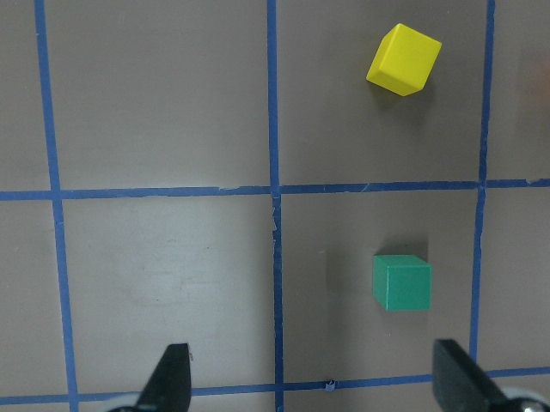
can u tell if the yellow cube at (405,57) is left or right of gripper
Answer:
Right.
Does the end effector need a leftward or rightward shift to align with the green cube at (401,282)?
Answer:
Right.
In this camera frame, is the yellow cube at (405,57) above or below where the gripper is pointing, i.e. should it move up or down?
Answer:
Up.
Along the gripper's pointing direction, how far is the fingertip plane from the yellow cube at (405,57)? No need to be exact.
Answer:
~255 millimetres.
How far away along the pointing direction is the green cube at (401,282) from the gripper fingertips? No need to be exact.
Answer:
~258 millimetres.
